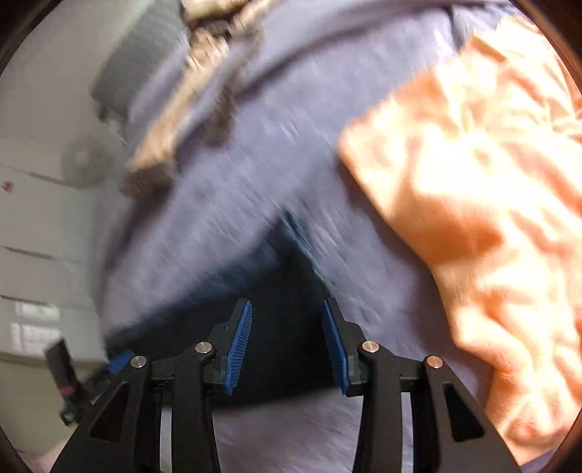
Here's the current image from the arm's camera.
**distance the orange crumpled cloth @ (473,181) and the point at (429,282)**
I get 2.8 in.

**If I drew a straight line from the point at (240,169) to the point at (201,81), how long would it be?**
About 11.1 in, straight-line.

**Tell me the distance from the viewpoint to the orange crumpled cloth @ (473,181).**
About 3.5 in from the camera.

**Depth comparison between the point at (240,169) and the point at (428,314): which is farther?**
the point at (240,169)

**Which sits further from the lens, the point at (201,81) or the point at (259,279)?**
The point at (201,81) is the more distant one.

